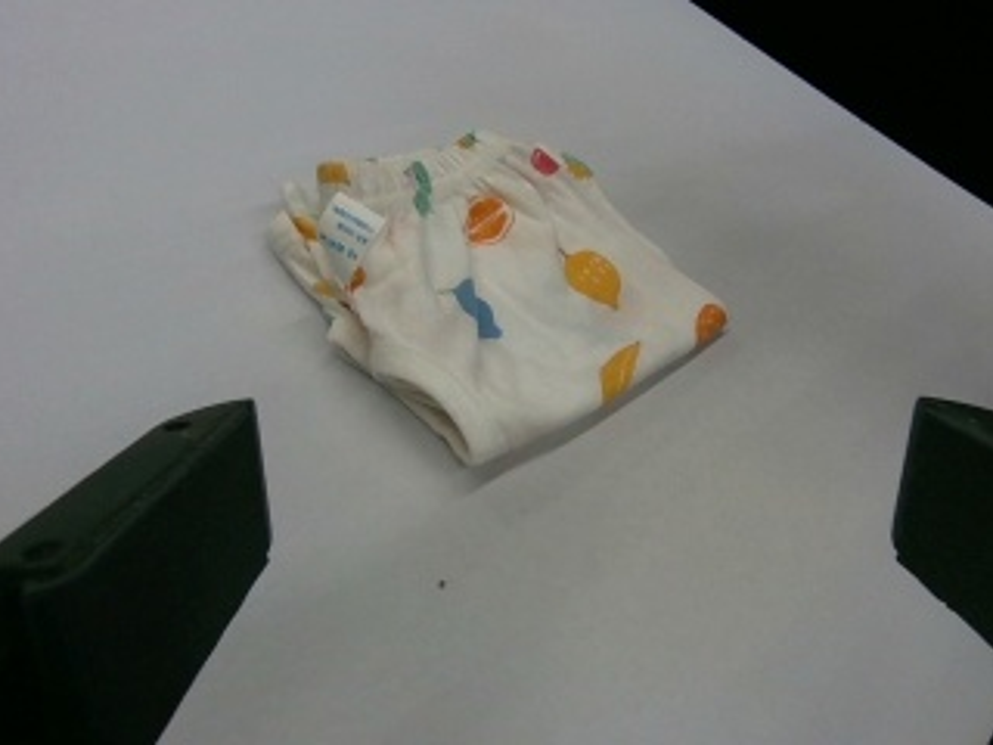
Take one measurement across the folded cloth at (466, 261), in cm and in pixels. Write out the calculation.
Real size ≈ 13.6 cm
Edges: (364, 159), (610, 405)
Apparent size = √((610 - 364)² + (405 - 159)²) = 348 px
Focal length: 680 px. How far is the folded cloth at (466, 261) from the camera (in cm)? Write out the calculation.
Depth = focal length × real size / apparent size = 680 × 13.6 / 348 = 26.6 cm
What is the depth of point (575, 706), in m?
0.187
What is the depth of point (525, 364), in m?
0.250
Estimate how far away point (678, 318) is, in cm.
29.0
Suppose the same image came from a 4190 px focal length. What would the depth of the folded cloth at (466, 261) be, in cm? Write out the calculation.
Depth = focal length × real size / apparent size = 4190 × 13.6 / 348 = 163.7 cm
